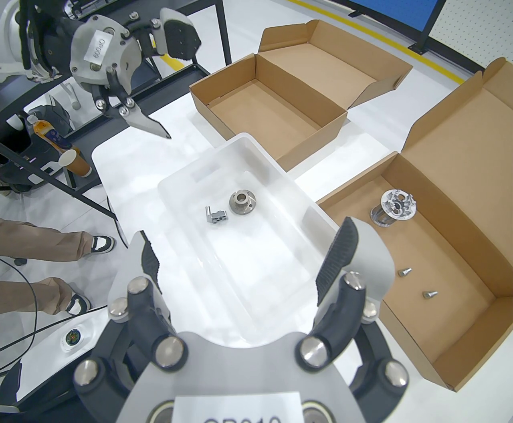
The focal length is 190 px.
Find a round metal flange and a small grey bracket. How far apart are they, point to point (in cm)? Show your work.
Round metal flange: at (242, 202), depth ≈ 38.9 cm
Small grey bracket: at (216, 214), depth ≈ 38.1 cm
Offset across the image ≈ 5.6 cm
Depth offset = 38.9 - 38.1 = 0.8 cm
Total distance = sqrt(offset across the image^2 + depth offset^2) = sqrt(5.6^2 + 0.8^2) = 5.7 cm
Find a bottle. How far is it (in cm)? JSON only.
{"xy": [46, 132], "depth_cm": 67.8}
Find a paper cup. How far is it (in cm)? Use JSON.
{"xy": [74, 160], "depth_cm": 71.1}
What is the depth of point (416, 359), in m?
0.258
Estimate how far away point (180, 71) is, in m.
0.916
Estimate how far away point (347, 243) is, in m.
0.087
